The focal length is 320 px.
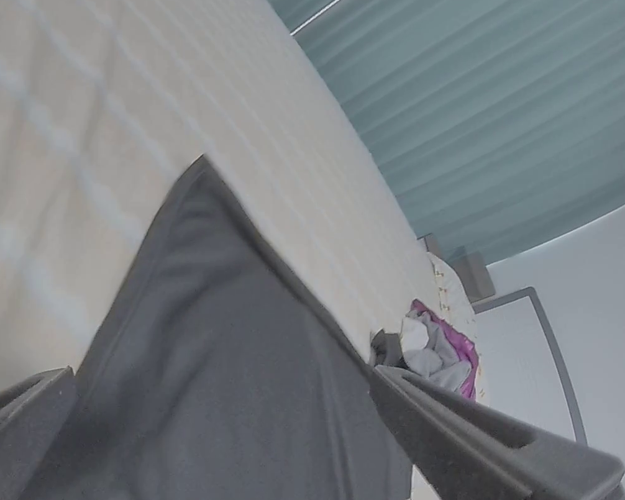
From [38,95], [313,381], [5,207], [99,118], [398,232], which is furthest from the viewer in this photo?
[398,232]

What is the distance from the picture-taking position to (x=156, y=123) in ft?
0.86

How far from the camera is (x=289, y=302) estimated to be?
1.172 ft

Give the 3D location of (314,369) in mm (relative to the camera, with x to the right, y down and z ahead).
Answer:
(6, 132, 356)

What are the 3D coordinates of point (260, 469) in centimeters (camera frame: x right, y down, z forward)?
(-3.2, 17.9, 23.5)

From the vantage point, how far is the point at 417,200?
1.81m

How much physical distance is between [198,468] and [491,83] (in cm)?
176.2

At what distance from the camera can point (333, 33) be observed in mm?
1294

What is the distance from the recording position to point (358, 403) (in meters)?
0.42

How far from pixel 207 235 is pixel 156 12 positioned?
1.078ft

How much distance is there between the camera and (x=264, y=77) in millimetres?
567

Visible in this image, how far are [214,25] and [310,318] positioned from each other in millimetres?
511

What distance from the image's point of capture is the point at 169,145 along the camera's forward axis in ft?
0.88

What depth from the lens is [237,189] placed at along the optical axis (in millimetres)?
344

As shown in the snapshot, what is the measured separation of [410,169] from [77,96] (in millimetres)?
1688

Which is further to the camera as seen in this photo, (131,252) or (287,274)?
(287,274)

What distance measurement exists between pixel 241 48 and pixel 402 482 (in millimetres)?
810

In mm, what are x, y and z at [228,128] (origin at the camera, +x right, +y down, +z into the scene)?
(-101, -153, 376)

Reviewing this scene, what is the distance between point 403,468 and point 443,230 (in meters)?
1.63

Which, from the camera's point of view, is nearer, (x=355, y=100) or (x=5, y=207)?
(x=5, y=207)

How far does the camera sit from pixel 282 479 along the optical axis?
253mm

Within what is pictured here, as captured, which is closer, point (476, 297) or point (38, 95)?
point (38, 95)

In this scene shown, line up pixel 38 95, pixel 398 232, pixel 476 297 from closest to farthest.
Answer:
pixel 38 95 < pixel 398 232 < pixel 476 297
